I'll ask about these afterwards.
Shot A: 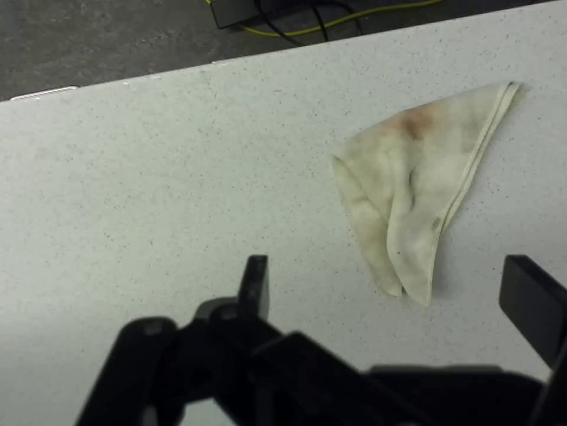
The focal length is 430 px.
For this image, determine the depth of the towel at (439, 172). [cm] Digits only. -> 46.6
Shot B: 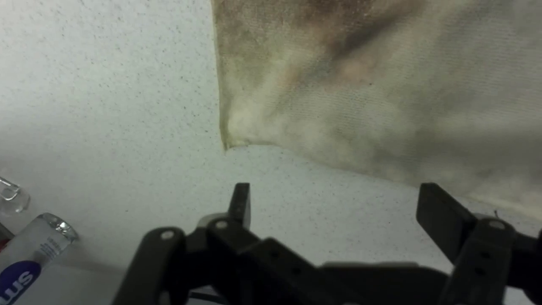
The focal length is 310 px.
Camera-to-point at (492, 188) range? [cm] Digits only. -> 23.4
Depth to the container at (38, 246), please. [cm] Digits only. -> 51.7
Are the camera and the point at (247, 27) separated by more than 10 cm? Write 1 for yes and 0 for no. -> 1
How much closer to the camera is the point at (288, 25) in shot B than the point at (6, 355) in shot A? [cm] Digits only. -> 36.1
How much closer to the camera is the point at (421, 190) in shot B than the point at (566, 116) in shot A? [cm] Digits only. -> 28.9
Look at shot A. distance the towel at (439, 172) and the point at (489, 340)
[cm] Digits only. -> 22.2
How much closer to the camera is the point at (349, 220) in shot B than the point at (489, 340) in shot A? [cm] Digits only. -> 20.9
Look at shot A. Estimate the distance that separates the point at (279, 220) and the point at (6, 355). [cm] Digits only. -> 39.9
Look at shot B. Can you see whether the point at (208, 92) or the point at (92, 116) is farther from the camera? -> point at (92, 116)
